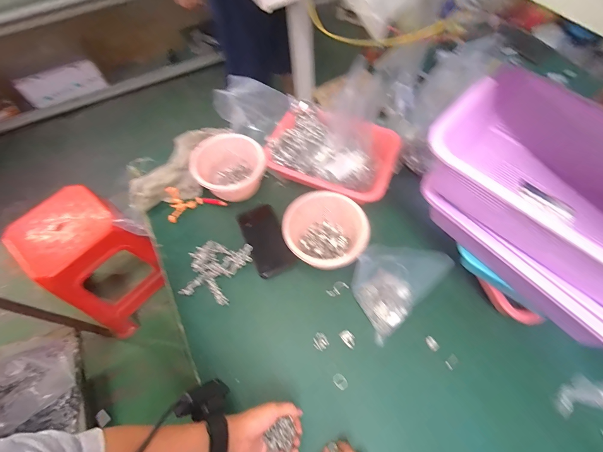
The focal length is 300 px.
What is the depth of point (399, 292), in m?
0.53
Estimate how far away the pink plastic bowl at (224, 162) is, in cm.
66.7
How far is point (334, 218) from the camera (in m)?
0.53
